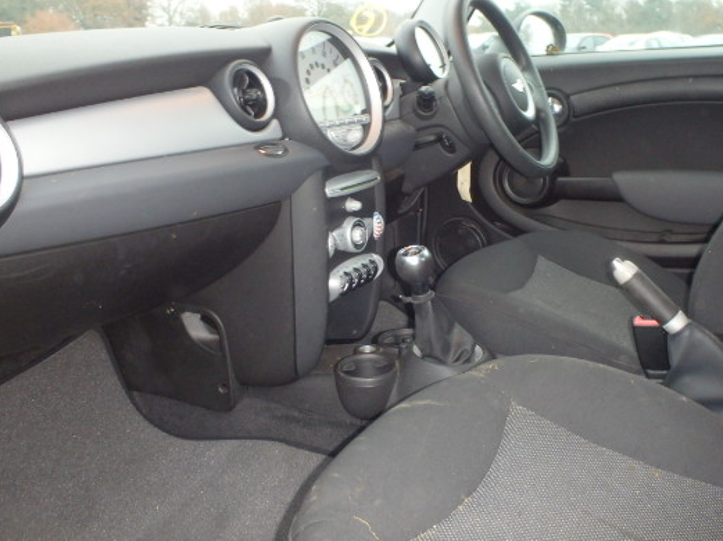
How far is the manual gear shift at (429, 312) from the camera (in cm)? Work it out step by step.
Edges: (398, 249), (456, 365)
Actual span ≈ 18.4 cm
Span in pixels = sqrt((456 - 398)^2 + (365 - 249)^2) = 130 px
Focal length ≈ 720 px
Distance from the camera = focal length * actual span / span in pixels = 720 * 18.4 / 130 = 101.9 cm
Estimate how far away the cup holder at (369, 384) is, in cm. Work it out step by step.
Edges: (365, 351), (365, 421)
Actual span ≈ 10.2 cm
Span in pixels = 421 - 351 = 70 px
Distance from the camera = focal length * actual span / span in pixels = 720 * 10.2 / 70 = 104.9 cm
